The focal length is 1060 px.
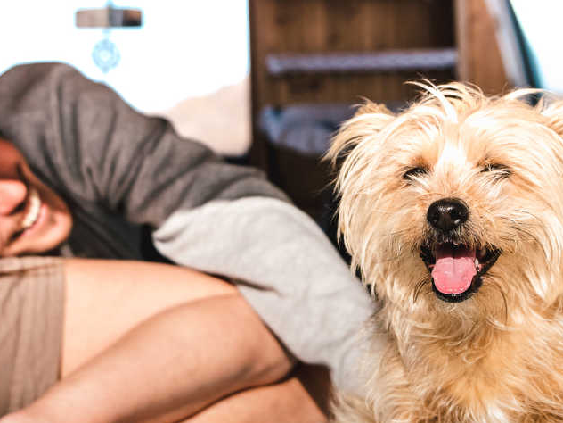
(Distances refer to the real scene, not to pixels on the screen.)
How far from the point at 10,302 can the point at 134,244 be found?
71 centimetres

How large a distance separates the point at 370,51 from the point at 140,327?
329 centimetres

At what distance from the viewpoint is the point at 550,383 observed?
5.03 feet

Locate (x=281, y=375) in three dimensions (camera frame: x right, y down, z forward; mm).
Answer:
(0, 362, 2346)

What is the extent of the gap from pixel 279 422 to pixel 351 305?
0.30 metres

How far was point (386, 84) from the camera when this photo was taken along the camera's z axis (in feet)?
16.9

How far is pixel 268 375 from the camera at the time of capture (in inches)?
90.8

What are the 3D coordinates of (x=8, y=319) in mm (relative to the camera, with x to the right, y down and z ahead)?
(-579, 229, 2230)

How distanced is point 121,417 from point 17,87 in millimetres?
1247

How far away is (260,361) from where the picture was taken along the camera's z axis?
226cm

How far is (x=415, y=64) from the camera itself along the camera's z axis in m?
5.12

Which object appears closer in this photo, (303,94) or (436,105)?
(436,105)

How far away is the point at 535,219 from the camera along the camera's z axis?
1507 mm

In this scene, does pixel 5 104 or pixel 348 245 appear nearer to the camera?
pixel 348 245

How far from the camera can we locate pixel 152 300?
7.59 feet

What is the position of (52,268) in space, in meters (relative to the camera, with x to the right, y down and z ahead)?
(-0.51, 0.12, 2.33)

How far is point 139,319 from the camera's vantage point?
2295 mm

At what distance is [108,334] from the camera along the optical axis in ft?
7.52

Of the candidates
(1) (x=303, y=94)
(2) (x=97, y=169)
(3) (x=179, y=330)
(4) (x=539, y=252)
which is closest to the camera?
(4) (x=539, y=252)

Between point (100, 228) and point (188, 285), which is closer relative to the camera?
point (188, 285)

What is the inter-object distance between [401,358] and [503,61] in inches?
131

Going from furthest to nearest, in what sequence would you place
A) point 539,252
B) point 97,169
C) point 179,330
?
point 97,169 → point 179,330 → point 539,252

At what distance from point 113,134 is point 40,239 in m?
0.36
